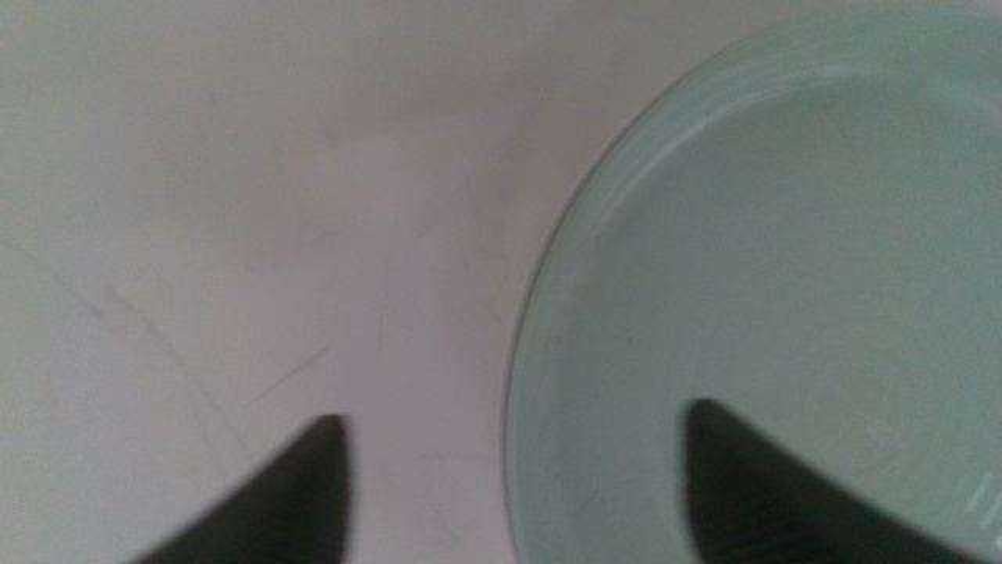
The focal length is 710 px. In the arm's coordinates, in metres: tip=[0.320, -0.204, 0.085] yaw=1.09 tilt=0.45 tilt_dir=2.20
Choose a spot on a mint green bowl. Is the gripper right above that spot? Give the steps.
Mint green bowl: at (771, 279)
Going straight down, the gripper lands at: (476, 408)
Offset right in the picture ≈ 0.075 m
Offset up in the picture ≈ 0.029 m
Picture right, in the arm's axes = (cos(yaw), sin(yaw)) = (cos(1.09), sin(1.09)) = (0.462, 0.887)
Picture up, in the arm's axes = (-sin(yaw), cos(yaw)) = (-0.887, 0.462)
Move = offset right × picture right + offset up × picture up = 0.075 × (0.462, 0.887) + 0.029 × (-0.887, 0.462) = (0.009, 0.080) m
Target = tip + move = (0.320, -0.204) + (0.009, 0.080) = (0.329, -0.124) m
Length of the move = √(0.009² + 0.080²) = 0.081 m
Lined up (within 0.02 m)? 0.081 ≥ 0.02, so no
